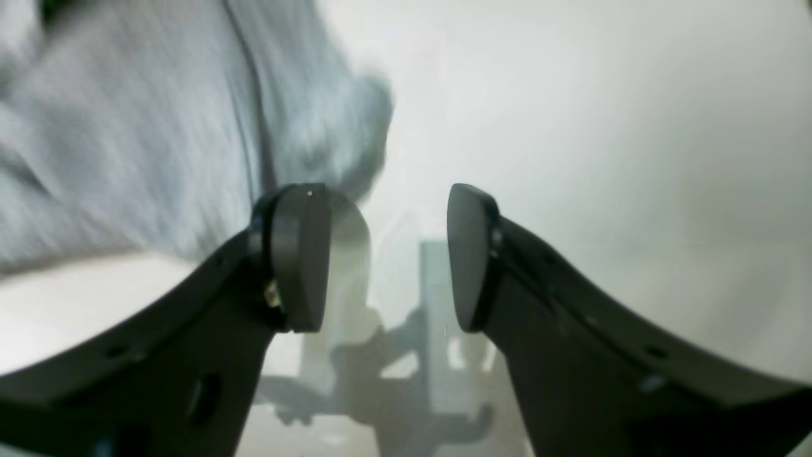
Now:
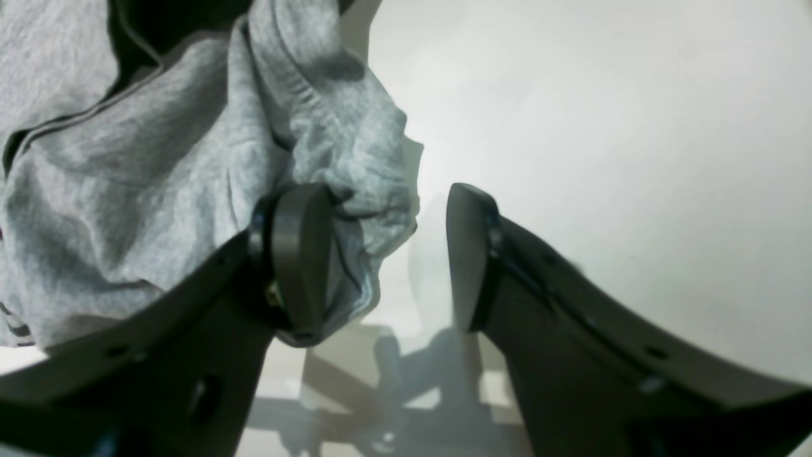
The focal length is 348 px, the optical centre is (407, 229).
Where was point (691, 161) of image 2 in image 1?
[531, 66]
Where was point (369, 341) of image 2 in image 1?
hidden
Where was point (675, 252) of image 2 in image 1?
[528, 142]
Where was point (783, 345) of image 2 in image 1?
[615, 206]
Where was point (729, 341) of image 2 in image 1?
[576, 208]
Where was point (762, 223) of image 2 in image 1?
[589, 110]
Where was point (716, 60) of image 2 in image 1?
out of view
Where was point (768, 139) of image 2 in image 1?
[587, 43]
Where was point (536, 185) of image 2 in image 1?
[413, 97]
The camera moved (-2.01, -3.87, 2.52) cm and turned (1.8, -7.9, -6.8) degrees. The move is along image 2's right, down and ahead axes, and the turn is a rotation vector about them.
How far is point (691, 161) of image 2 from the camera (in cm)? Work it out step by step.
In image 1: (531, 66)
Lens distortion: small
Corrected for the turn = (531, 66) rotated by (-1.8, 7.9, 6.8) degrees = (605, 88)
Shift in x = 605 - 691 = -86 px
Pixels from centre = 605 - 407 = 198 px
Depth = (focal length * move right - pixels from centre * move ahead) / shift = (348 * (-2.01) - 198 * 2.52) / (-86) = (-699.48 - 498.96) / (-86) = -1198.44 / (-86) = 13.9 cm
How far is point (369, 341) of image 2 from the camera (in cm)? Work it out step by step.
In image 1: hidden, so can't triangulate
Estimated depth: about 15.6 cm
